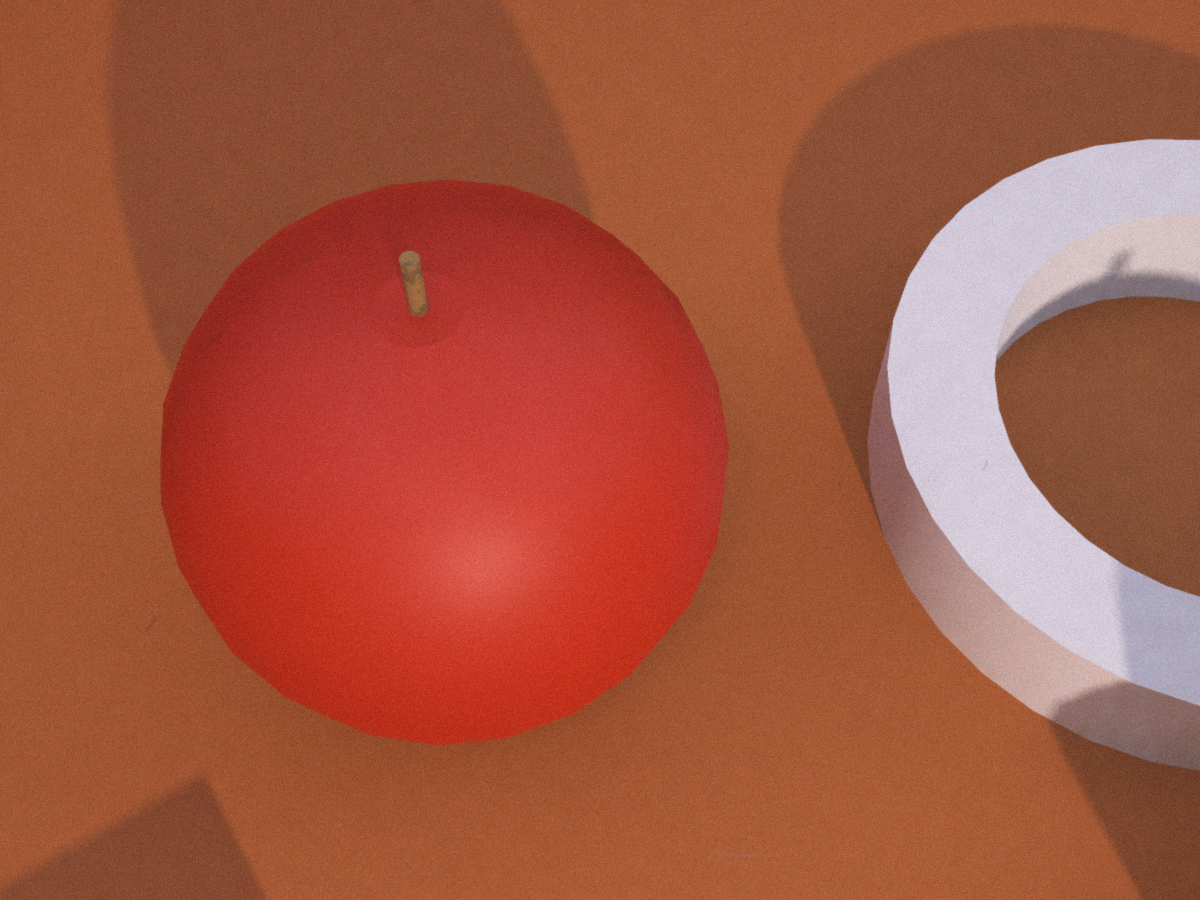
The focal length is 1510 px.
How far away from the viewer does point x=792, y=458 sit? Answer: 26.9 centimetres.
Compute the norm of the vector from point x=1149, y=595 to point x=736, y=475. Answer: 7.3 centimetres.
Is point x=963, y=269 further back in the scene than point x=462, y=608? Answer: Yes.
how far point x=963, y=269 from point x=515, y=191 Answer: 8.6 centimetres.
